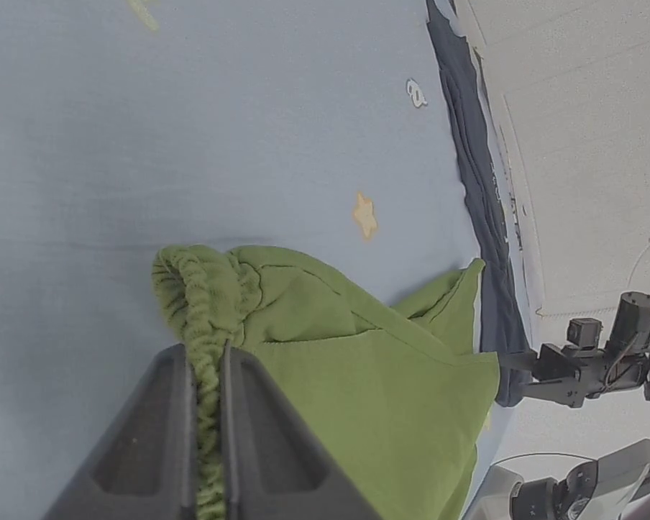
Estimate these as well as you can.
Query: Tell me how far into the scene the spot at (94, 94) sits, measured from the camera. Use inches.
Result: 5.0
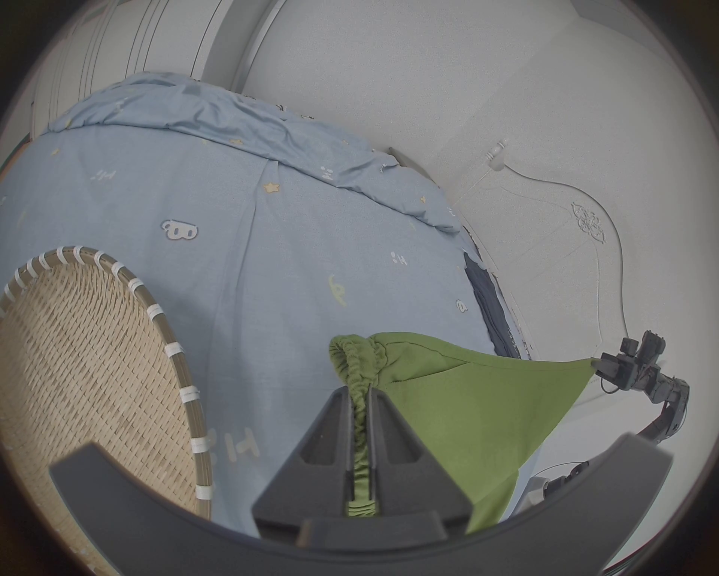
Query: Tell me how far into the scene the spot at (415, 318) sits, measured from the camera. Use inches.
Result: 14.0
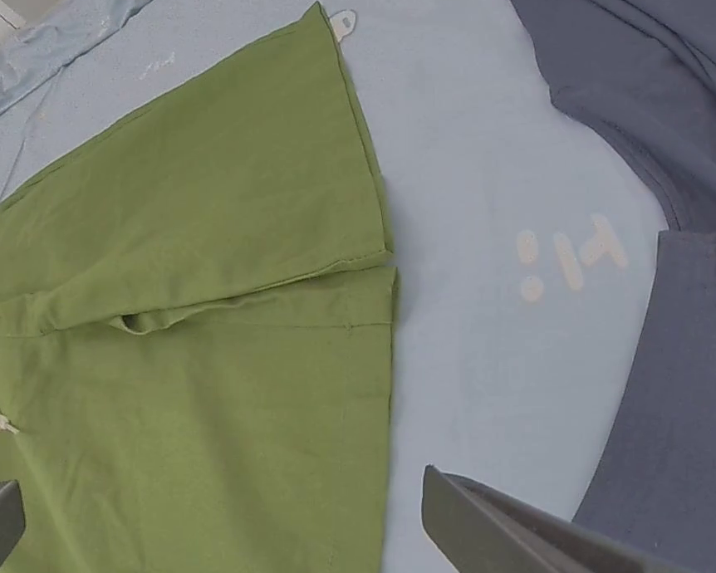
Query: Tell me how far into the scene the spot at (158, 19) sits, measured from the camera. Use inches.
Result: 19.2
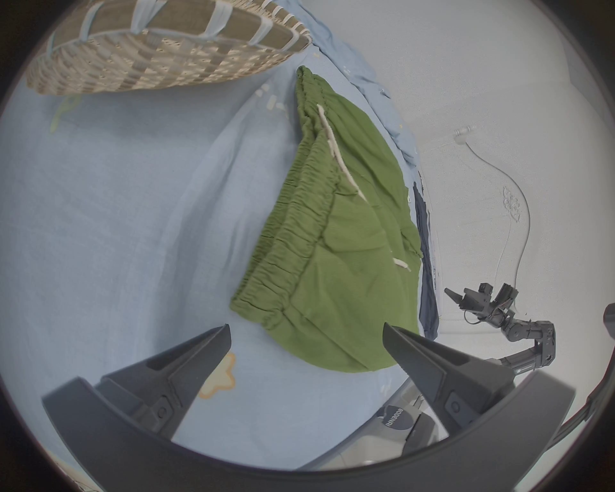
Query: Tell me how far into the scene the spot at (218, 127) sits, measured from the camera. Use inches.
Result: 4.1
